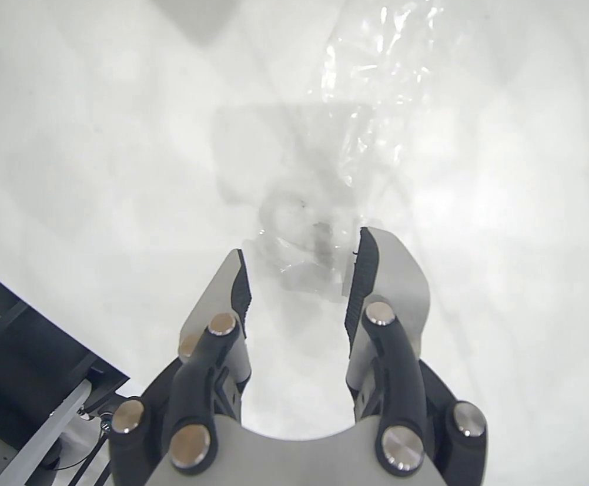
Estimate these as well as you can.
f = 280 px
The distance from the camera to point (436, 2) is 9cm.
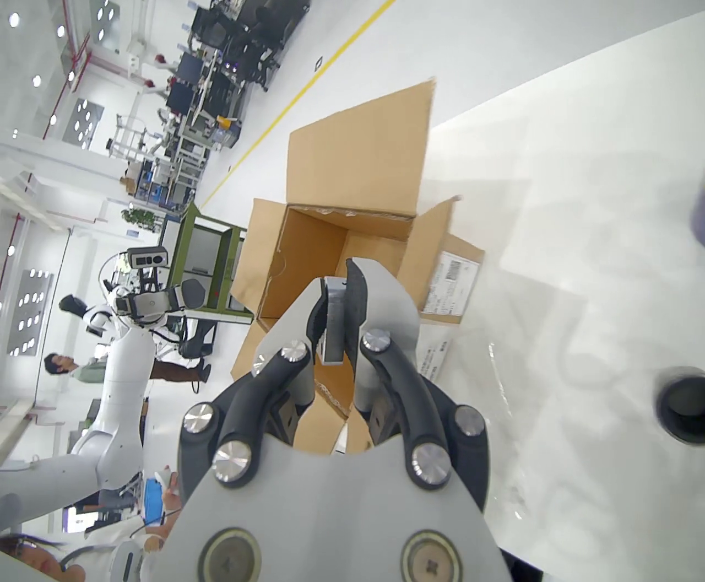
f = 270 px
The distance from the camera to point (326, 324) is 12cm.
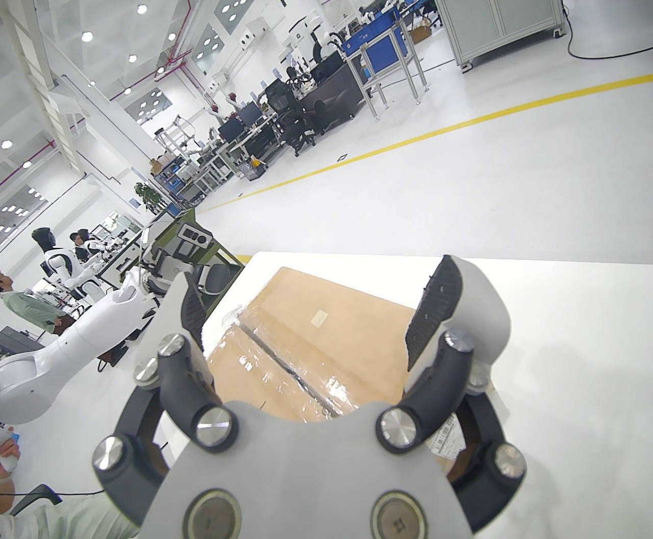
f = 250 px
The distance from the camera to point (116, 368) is 251cm.
